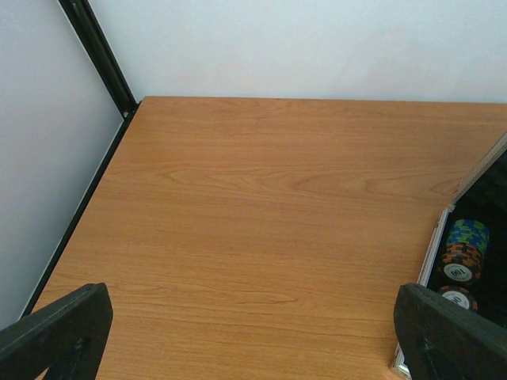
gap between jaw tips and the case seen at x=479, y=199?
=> 39.2 cm.
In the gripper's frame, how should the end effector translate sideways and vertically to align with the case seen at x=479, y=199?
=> Right: 27.6 cm and down: 9.4 cm.
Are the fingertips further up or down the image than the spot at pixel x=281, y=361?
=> Up.
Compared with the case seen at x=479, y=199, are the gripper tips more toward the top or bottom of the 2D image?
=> Bottom.
